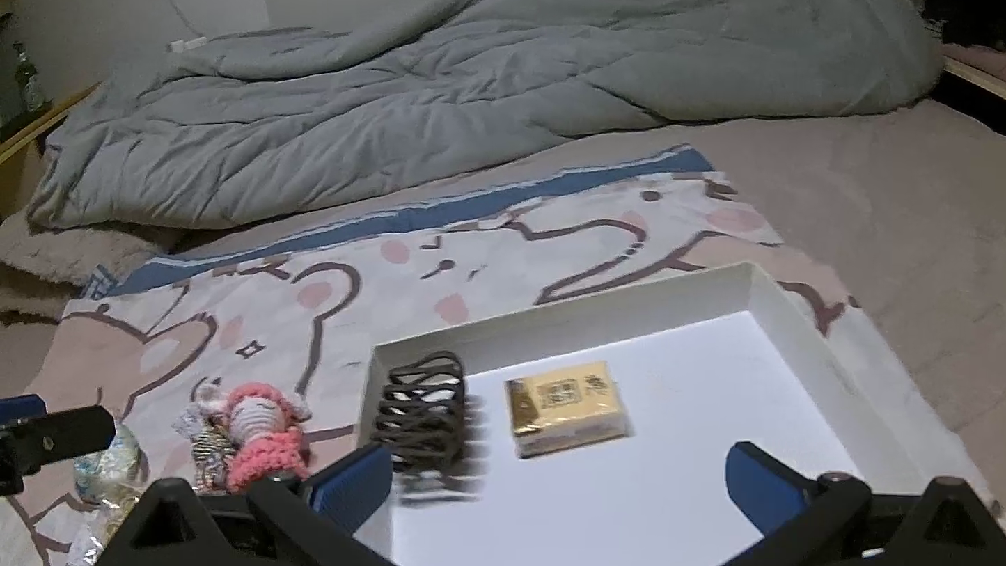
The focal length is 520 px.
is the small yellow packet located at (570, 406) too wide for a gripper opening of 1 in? Yep.
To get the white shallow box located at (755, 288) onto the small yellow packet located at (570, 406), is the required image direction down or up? down
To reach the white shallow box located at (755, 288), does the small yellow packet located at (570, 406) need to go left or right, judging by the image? right
